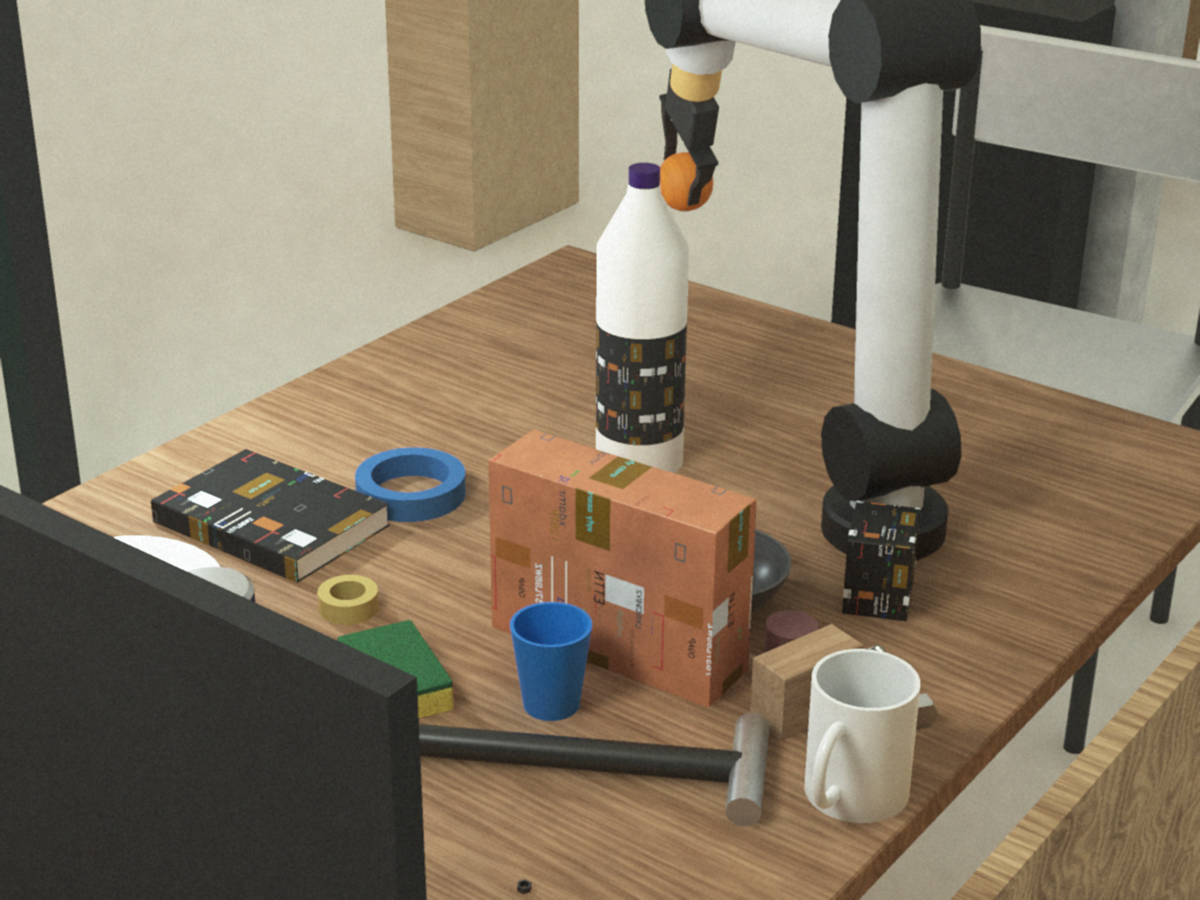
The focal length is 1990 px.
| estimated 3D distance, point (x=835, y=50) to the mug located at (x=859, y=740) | 60 centimeters. |
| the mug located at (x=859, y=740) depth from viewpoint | 147 centimeters. |
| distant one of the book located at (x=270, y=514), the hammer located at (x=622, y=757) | The book. |
